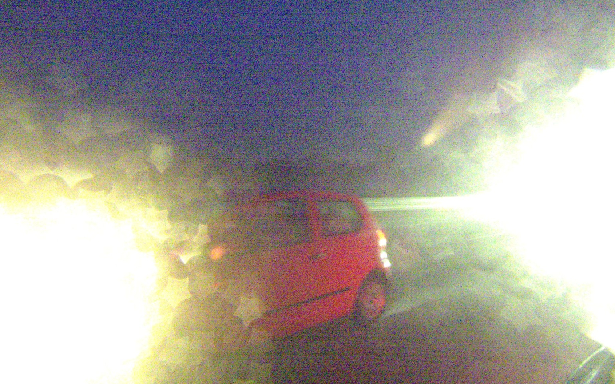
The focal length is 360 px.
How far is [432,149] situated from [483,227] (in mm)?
15417

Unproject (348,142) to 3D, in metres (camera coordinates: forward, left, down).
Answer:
(2.68, -0.30, -0.36)

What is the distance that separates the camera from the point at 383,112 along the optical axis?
2.68m

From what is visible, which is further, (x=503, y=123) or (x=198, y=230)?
(x=198, y=230)

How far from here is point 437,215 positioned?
2139 cm

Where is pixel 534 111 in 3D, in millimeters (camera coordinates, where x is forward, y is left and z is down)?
(2580, -1591, -546)

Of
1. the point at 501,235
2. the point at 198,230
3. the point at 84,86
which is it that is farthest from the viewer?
the point at 501,235

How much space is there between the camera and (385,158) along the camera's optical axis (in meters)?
1.37

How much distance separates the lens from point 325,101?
2.14m

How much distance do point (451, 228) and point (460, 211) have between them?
12.3m

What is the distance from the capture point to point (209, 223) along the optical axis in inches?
162

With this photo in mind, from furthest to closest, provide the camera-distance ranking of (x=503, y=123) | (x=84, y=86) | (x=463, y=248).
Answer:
(x=463, y=248) > (x=84, y=86) > (x=503, y=123)

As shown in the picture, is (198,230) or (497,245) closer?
(198,230)

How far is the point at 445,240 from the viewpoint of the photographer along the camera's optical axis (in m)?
10.8

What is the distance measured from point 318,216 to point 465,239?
8.82 meters

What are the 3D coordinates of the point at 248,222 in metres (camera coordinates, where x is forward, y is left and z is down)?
(3.59, 0.59, 0.29)

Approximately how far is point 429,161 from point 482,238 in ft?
37.7

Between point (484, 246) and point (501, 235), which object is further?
point (501, 235)

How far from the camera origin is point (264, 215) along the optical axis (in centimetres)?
349

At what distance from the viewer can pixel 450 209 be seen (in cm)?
2526

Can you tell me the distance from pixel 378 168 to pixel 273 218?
203 cm

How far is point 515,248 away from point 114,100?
9.90 metres

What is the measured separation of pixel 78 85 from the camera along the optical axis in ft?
20.6
